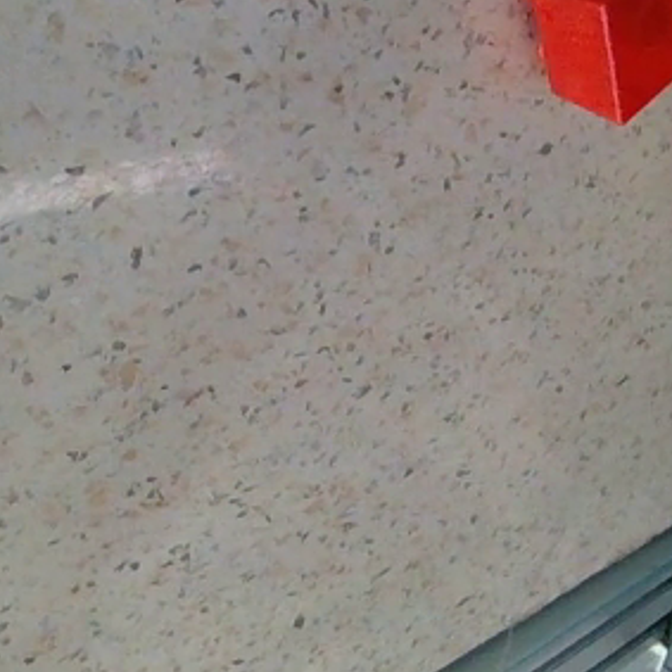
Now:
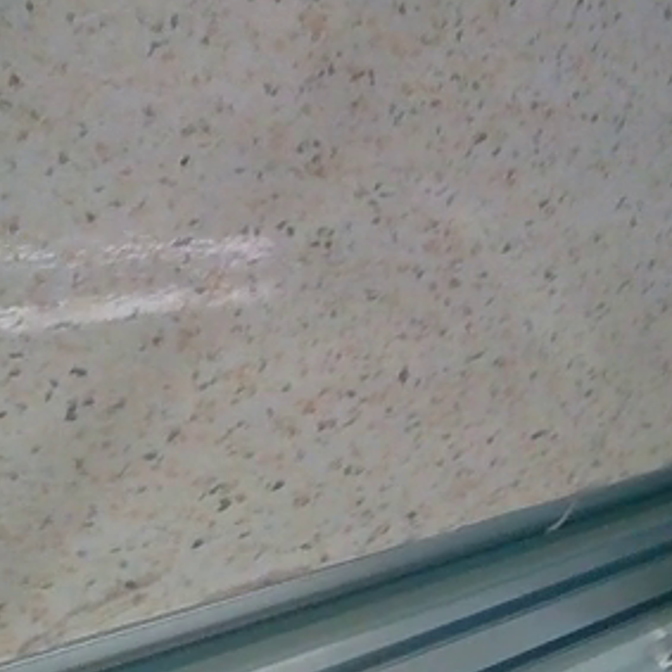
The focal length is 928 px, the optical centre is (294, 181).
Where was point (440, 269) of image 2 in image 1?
[334, 521]
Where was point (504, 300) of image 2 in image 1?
[414, 515]
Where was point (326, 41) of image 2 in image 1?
[153, 385]
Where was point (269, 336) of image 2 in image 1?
[137, 657]
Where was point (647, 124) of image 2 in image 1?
[569, 300]
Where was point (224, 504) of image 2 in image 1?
out of view
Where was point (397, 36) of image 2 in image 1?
[247, 344]
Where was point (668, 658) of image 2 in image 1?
out of view
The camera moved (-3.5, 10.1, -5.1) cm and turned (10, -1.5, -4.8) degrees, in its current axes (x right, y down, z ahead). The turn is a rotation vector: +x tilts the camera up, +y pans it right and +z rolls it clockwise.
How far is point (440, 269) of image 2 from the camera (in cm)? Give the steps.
In image 1: (334, 521)
Lens distortion: small
With the camera's turn undone = (334, 521) rotated by (-10, 1.5, 4.8) degrees = (325, 723)
Disparity in y = 723 - 269 = 454 px
Pixels from centre = 723 - 181 = 542 px
Depth = (focal length * move down - pixels from centre * move ahead) / disparity = (928 * 10.1 - 542 * (-5.1)) / 454 = (9372.8 - (-2764.2)) / 454 = 12137 / 454 = 26.7 cm
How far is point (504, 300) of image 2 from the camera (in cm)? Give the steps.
In image 1: (414, 515)
Lens distortion: small
With the camera's turn undone = (414, 515) rotated by (-10, 1.5, 4.8) degrees = (412, 725)
Disparity in y = 725 - 300 = 425 px
Pixels from centre = 725 - 181 = 544 px
Depth = (focal length * move down - pixels from centre * move ahead) / disparity = (928 * 10.1 - 544 * (-5.1)) / 425 = (9372.8 - (-2774.4)) / 425 = 12147.2 / 425 = 28.6 cm
